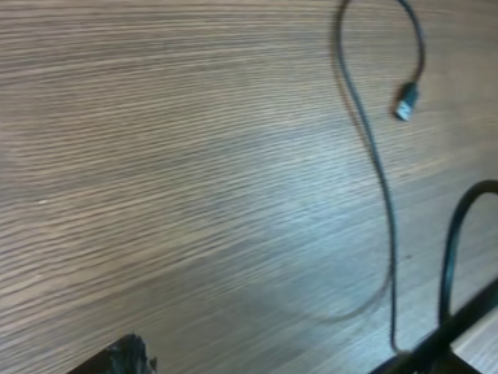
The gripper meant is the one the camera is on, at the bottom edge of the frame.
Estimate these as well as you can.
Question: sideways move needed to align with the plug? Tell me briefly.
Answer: About 94 mm to the right.

